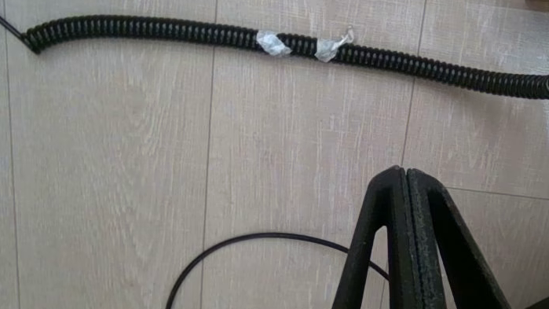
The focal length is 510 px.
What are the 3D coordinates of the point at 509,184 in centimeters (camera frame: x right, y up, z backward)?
(24.7, -3.0, -50.4)

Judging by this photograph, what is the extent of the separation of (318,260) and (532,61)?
0.994 ft

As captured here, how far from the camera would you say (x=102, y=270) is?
59.0cm

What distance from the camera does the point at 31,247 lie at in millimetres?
596

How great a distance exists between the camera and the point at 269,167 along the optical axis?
1.771 feet

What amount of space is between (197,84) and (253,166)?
0.097 meters

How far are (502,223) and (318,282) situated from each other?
0.212m

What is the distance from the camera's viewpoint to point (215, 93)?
1.752ft

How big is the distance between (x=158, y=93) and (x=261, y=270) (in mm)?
213

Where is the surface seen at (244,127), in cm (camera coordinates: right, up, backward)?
(-2.8, 2.6, -53.6)

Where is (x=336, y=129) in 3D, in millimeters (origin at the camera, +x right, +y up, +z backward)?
(64, 25, -523)

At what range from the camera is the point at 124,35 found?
1.726 feet

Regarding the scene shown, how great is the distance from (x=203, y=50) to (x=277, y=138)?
0.362ft

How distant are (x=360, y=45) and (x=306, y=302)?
0.282 m

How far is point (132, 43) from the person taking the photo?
1.763 feet

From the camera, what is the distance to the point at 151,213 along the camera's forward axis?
22.38 inches

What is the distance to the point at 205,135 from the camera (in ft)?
1.784

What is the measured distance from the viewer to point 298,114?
52.6 cm
